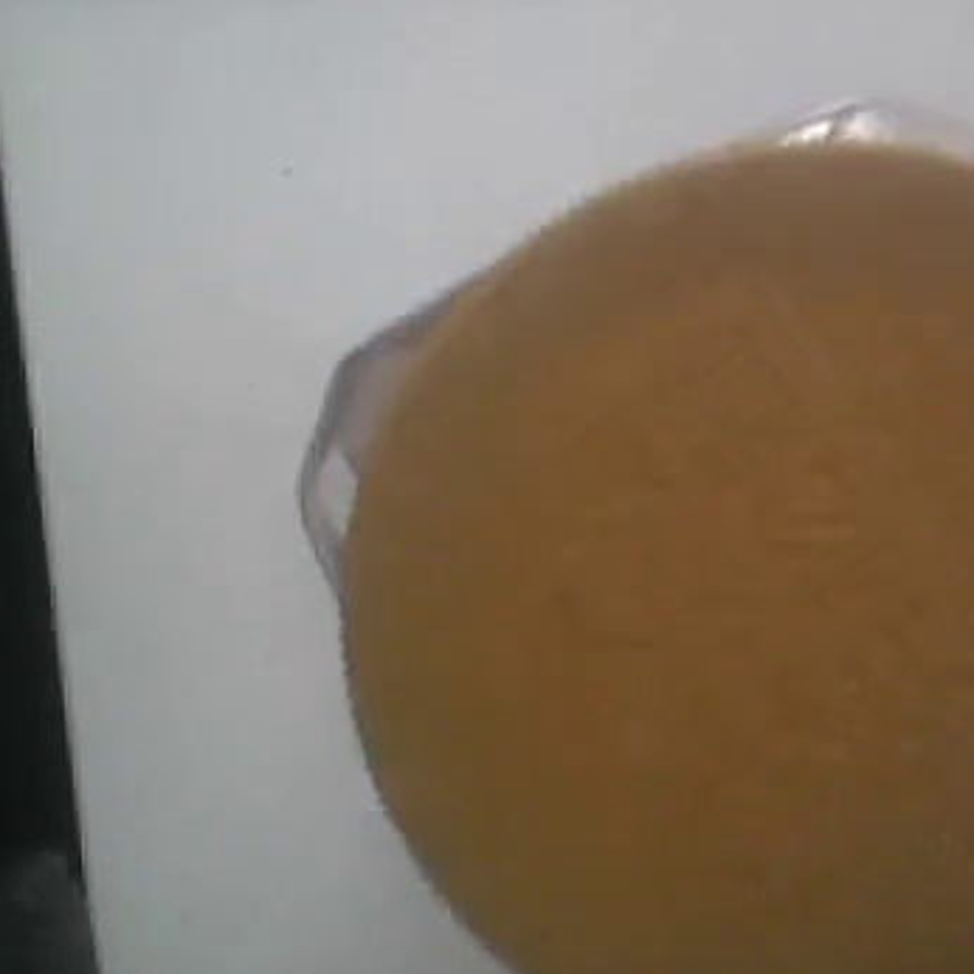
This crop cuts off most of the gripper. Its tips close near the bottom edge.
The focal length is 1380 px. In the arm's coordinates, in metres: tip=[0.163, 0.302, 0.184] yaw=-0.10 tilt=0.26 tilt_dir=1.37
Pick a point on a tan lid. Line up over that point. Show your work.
Tan lid: at (834, 586)
Where the gripper would land: (635, 883)
Error right in the picture ≈ 0.018 m
Error up in the picture ≈ 0.030 m
Picture right, in the arm's axes = (cos(yaw), sin(yaw)) = (cos(-0.10), sin(-0.10)) = (0.995, -0.100)
Picture up, in the arm's axes = (-sin(yaw), cos(yaw)) = (0.100, 0.995)
Move = error right × picture right + error up × picture up = 0.018 × (0.995, -0.100) + 0.030 × (0.100, 0.995) = (0.021, 0.028) m
Goal = tip + move = (0.163, 0.302) + (0.021, 0.028) = (0.184, 0.330) m
Distance to move = √(0.021² + 0.028²) = 0.035 m
Lined up before moving (within 0.02 m)? 0.035 ≥ 0.02, so no
